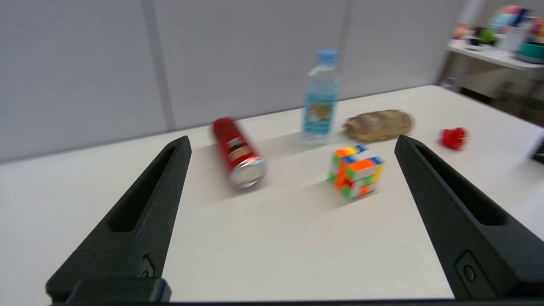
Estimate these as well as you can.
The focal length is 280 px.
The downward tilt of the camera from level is 35°.
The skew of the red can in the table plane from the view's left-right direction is 61°.
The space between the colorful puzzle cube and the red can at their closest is 10.5 cm.
